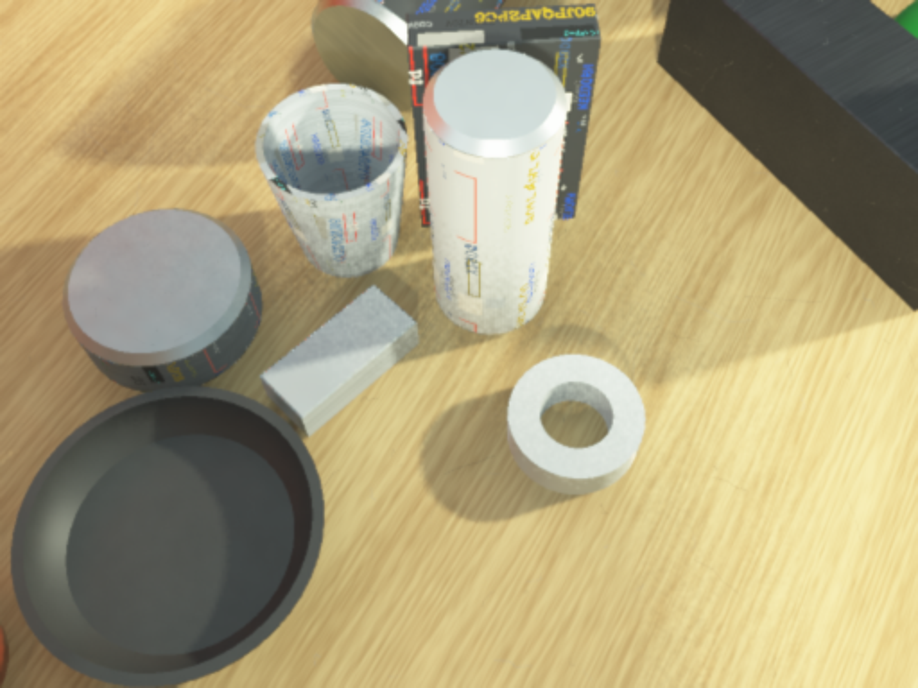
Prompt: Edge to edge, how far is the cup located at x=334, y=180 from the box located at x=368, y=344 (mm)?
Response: approx. 17 mm

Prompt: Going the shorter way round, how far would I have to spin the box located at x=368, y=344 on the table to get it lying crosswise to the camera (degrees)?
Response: approx. 45 deg

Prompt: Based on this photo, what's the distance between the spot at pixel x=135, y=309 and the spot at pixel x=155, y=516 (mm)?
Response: approx. 91 mm

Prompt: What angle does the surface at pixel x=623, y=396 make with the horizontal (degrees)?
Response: approx. 0 deg

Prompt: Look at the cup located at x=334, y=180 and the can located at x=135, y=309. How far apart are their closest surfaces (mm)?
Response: approx. 23 mm

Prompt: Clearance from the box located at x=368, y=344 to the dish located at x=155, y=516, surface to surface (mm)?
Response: approx. 6 mm

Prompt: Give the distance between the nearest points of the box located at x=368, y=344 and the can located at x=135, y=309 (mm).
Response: approx. 22 mm

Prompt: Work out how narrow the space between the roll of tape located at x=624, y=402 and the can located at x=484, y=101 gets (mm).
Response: approx. 27 mm

